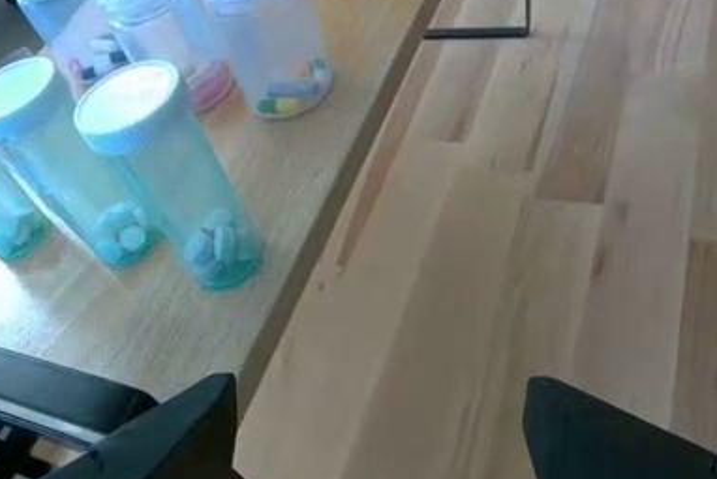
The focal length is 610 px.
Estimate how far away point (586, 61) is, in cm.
41.7
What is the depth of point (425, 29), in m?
0.244
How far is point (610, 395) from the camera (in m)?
0.281
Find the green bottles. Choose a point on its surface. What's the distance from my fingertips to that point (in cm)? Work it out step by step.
Where the fingertips would meet: at (394, 406), depth ~ 11.0 cm
Green bottles: at (113, 149), depth ~ 13.4 cm
Forward = object depth - fingertip depth = 13.4 - 11.0 = 2.4 cm
Right of the fingertips ~ -6.0 cm
Down from the fingertips ~ -5.2 cm
Distance = sqrt(forward**2 + right**2 + down**2) = sqrt(2.4**2 + (-6.0)**2 + (-5.2)**2) = 8.3 cm
